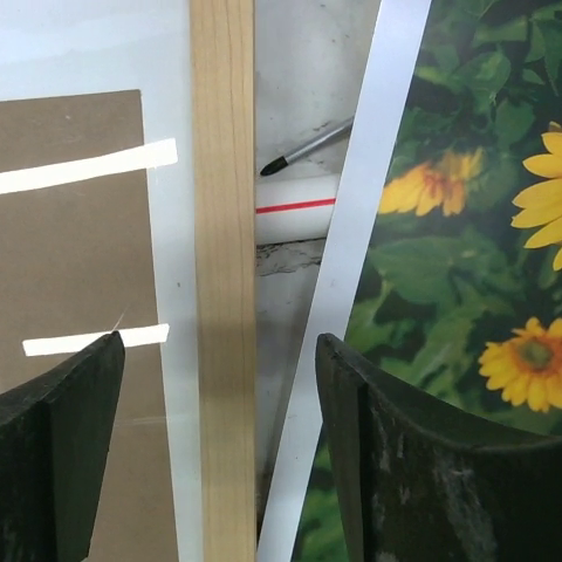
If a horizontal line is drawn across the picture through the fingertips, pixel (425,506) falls below it.
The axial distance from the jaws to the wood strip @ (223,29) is 0.080 meters.
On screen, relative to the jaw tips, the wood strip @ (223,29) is higher.
